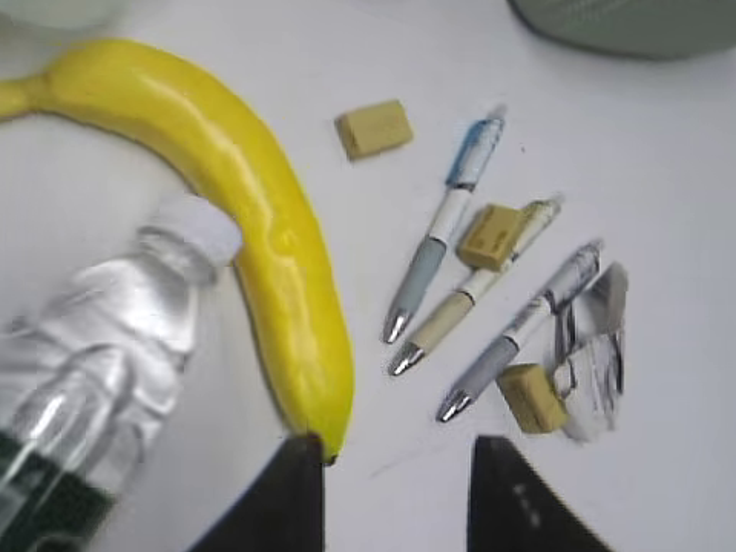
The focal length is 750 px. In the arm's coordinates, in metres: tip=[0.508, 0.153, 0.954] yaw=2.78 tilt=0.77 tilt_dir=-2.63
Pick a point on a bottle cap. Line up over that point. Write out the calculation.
Bottle cap: pixel (187, 216)
Spot straight below the gripper: (149, 472)
Gap right in the image ≈ 0.012 m
Gap up in the image ≈ 0.090 m
Image right, in the arm's axes = (cos(yaw), sin(yaw)) = (cos(2.78), sin(2.78)) = (-0.935, 0.354)
Image up, in the arm's axes = (-sin(yaw), cos(yaw)) = (-0.354, -0.935)
Move = gap right × image right + gap up × image up = 0.012 × (-0.935, 0.354) + 0.090 × (-0.354, -0.935) = (-0.043, -0.080) m
Target = tip + move = (0.508, 0.153) + (-0.043, -0.080) = (0.465, 0.073) m
Length of the move = √((-0.043)² + (-0.080)²) = 0.091 m
Lined up before moving (within 0.02 m)? 0.091 ≥ 0.02, so no
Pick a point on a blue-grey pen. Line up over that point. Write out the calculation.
Blue-grey pen: pixel (483, 135)
Spot straight below the gripper: (149, 472)
Gap right in the image ≈ 0.176 m
Gap up in the image ≈ 0.169 m
Image right, in the arm's axes = (cos(yaw), sin(yaw)) = (cos(2.78), sin(2.78)) = (-0.935, 0.354)
Image up, in the arm's axes = (-sin(yaw), cos(yaw)) = (-0.354, -0.935)
Move = gap right × image right + gap up × image up = 0.176 × (-0.935, 0.354) + 0.169 × (-0.354, -0.935) = (-0.224, -0.096) m
Target = tip + move = (0.508, 0.153) + (-0.224, -0.096) = (0.284, 0.057) m
Length of the move = √((-0.224)² + (-0.096)²) = 0.244 m
Lined up before moving (within 0.02 m)? 0.244 ≥ 0.02, so no
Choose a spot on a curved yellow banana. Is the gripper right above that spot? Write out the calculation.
Curved yellow banana: pixel (123, 86)
Spot straight below the gripper: (149, 472)
Gap right in the image ≈ -0.012 m
Gap up in the image ≈ 0.137 m
Image right, in the arm's axes = (cos(yaw), sin(yaw)) = (cos(2.78), sin(2.78)) = (-0.935, 0.354)
Image up, in the arm's axes = (-sin(yaw), cos(yaw)) = (-0.354, -0.935)
Move = gap right × image right + gap up × image up = -0.012 × (-0.935, 0.354) + 0.137 × (-0.354, -0.935) = (-0.037, -0.132) m
Target = tip + move = (0.508, 0.153) + (-0.037, -0.132) = (0.471, 0.021) m
Length of the move = √((-0.037)² + (-0.132)²) = 0.137 m
Lined up (within 0.02 m)? 0.137 ≥ 0.02, so no
